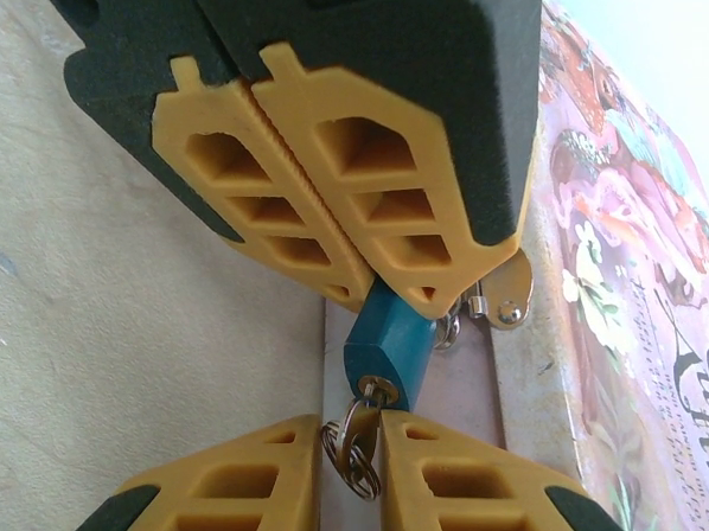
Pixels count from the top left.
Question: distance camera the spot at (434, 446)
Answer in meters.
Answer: The camera sees the spot at (434, 446) at a depth of 0.076 meters.

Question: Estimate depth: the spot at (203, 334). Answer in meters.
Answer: Seen from the camera, the spot at (203, 334) lies at a depth of 0.138 meters.

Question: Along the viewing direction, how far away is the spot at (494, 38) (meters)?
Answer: In camera coordinates, the spot at (494, 38) has a depth of 0.043 meters.

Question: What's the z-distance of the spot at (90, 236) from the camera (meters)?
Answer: From where the picture was taken, the spot at (90, 236) is about 0.127 meters away.

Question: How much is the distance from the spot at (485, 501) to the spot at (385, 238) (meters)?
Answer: In the real scene, the spot at (485, 501) and the spot at (385, 238) are separated by 0.041 meters, point to point.

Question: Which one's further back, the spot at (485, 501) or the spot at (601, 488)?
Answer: Out of the spot at (485, 501) and the spot at (601, 488), the one further from the camera is the spot at (601, 488).

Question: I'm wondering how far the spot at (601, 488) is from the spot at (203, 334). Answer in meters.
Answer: Measured point to point, the spot at (203, 334) and the spot at (601, 488) are 0.108 meters apart.

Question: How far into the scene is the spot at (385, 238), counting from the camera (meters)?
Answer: The spot at (385, 238) is at a depth of 0.077 meters.

